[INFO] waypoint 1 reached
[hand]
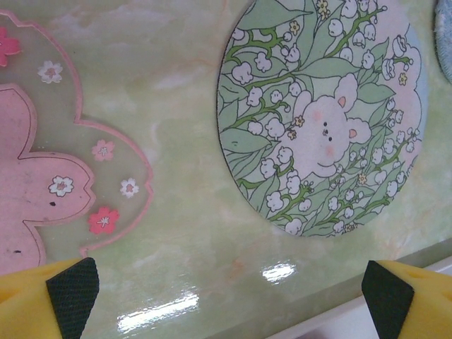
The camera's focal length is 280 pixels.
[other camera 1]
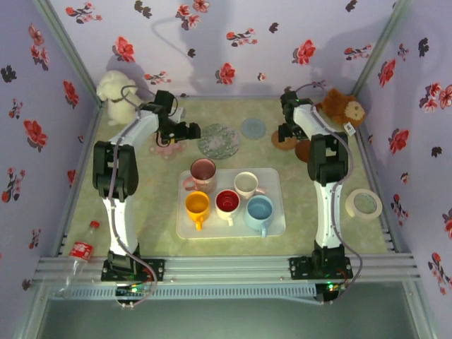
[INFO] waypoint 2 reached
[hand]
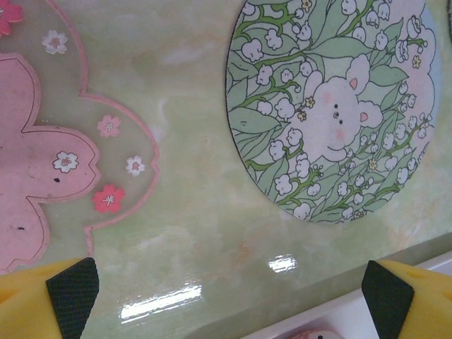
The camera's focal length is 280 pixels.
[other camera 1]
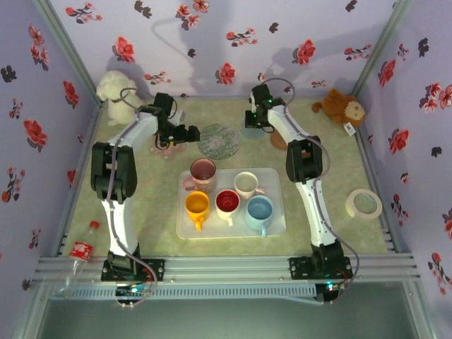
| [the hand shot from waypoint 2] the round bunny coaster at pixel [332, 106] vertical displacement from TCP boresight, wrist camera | up by 20 mm |
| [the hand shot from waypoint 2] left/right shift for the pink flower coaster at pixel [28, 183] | left by 93 mm |
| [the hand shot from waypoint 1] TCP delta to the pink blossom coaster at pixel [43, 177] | left by 89 mm / up by 5 mm / forward by 42 mm |
